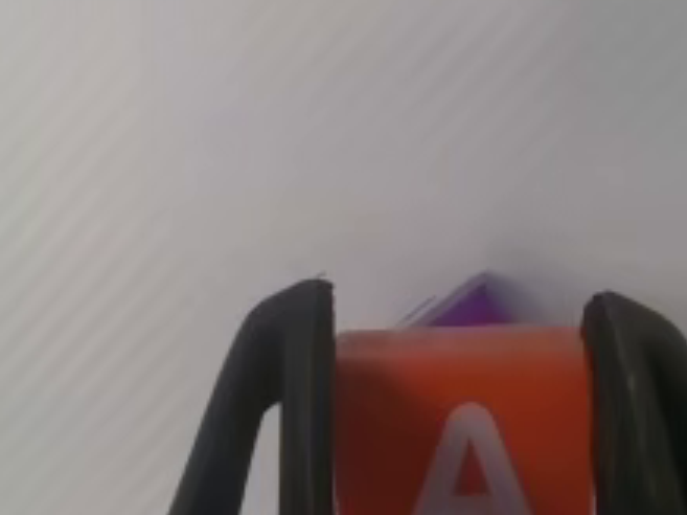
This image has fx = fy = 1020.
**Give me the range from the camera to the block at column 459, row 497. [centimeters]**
11.8

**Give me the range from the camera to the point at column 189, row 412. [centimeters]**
20.7

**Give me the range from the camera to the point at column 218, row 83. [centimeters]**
19.8

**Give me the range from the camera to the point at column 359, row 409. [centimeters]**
11.7

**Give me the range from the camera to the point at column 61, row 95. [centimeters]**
20.2

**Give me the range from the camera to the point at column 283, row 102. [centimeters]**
19.7

